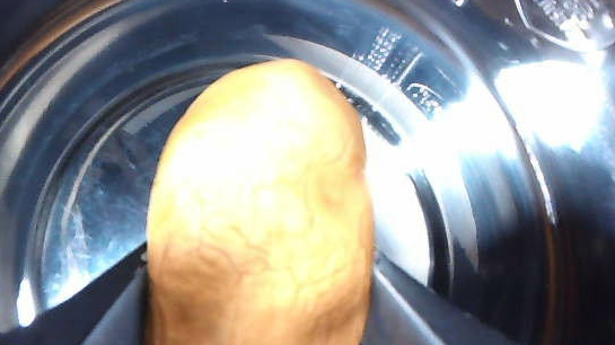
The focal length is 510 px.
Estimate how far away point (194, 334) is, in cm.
9.3
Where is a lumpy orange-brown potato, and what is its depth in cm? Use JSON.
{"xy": [260, 226], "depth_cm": 9.1}
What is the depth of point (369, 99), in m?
0.165
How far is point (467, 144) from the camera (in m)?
0.149
